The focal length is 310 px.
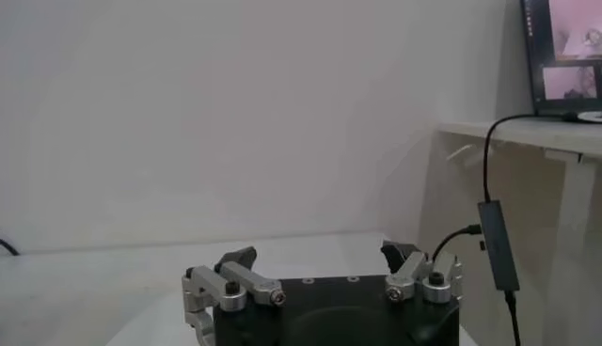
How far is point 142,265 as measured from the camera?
21.49 inches

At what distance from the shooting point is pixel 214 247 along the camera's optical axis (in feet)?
1.980

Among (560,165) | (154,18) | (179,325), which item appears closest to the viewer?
(179,325)

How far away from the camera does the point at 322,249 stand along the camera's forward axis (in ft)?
1.894

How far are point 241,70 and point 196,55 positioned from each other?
0.266 feet

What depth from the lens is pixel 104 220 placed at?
608 mm

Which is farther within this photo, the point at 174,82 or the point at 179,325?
the point at 174,82

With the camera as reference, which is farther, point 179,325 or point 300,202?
point 300,202

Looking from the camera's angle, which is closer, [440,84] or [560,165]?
[560,165]

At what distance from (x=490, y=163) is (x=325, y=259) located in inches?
13.62

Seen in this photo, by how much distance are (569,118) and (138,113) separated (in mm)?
690

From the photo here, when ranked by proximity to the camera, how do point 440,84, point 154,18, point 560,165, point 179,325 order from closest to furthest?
point 179,325 < point 560,165 < point 154,18 < point 440,84

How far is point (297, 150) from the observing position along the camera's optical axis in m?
0.598

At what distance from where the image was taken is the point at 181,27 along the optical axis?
52.9 cm

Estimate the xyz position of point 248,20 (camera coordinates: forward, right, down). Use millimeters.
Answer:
(533, -95, -274)

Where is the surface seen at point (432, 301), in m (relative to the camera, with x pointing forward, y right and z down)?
(0.144, 0.060, 0.057)

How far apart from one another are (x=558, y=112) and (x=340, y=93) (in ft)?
1.193

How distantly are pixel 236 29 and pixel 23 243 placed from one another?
1.918 feet

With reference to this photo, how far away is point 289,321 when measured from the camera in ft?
0.442

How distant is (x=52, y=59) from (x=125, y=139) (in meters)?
0.173

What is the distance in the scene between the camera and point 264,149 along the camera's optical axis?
59.3 cm

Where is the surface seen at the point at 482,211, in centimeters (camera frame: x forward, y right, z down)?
(42.0, 24.3, 4.4)

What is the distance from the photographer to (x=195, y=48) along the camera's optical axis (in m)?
0.539
